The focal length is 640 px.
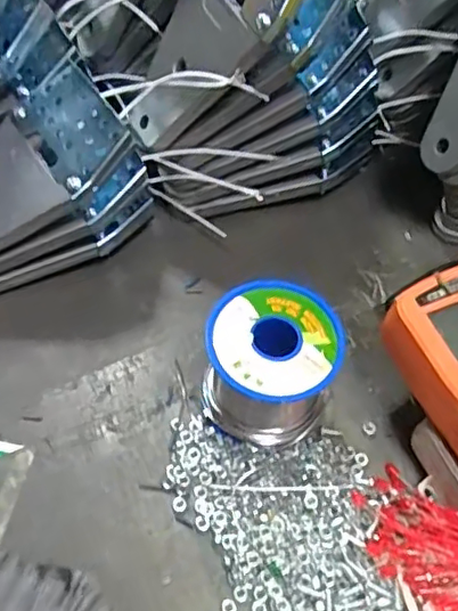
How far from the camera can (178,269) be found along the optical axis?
15.98 inches

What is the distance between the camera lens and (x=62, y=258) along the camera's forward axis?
0.381 m

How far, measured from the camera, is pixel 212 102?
356mm

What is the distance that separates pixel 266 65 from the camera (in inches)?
13.57

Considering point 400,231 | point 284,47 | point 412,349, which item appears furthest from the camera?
point 400,231

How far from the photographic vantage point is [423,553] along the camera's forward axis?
0.964ft

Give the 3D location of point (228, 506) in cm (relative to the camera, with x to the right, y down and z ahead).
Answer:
(0.0, 10.0, 31.4)

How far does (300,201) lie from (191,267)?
0.092 meters

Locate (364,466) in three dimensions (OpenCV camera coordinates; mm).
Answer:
(71, 85, 334)

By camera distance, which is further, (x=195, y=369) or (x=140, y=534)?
(x=195, y=369)

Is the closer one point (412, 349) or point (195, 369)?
point (412, 349)

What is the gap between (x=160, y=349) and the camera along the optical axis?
37.2 centimetres

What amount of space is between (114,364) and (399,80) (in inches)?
9.77

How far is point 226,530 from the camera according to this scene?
0.308 meters

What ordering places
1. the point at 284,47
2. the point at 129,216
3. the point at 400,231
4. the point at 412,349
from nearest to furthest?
the point at 412,349 → the point at 284,47 → the point at 129,216 → the point at 400,231

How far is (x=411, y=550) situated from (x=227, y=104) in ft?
0.822

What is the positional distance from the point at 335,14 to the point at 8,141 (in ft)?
0.607

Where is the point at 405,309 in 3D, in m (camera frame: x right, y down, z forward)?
(0.083, 0.002, 0.303)

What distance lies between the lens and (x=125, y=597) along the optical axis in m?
0.292

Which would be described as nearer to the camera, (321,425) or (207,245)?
(321,425)

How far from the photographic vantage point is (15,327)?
0.377 metres

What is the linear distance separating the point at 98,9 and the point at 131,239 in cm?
13.0

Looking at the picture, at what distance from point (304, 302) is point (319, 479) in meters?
0.090
